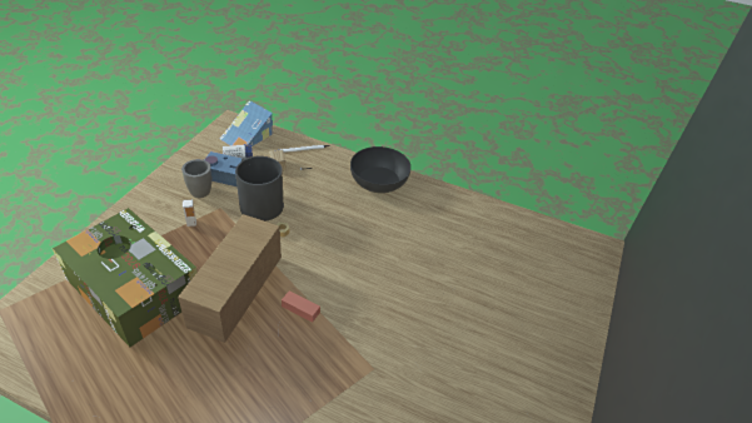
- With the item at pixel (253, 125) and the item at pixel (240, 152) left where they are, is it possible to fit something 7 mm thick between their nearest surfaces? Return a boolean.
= True
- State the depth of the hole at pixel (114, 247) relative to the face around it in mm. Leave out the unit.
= 18
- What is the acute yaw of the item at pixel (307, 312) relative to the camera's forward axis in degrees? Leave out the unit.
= 66
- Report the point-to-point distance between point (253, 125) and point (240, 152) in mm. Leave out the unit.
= 92
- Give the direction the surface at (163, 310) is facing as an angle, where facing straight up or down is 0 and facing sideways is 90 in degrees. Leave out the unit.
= 90
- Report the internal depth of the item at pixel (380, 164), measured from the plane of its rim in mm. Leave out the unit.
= 40
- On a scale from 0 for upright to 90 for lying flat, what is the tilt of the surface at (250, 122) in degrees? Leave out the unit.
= 59
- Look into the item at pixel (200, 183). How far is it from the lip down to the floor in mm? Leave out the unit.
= 58
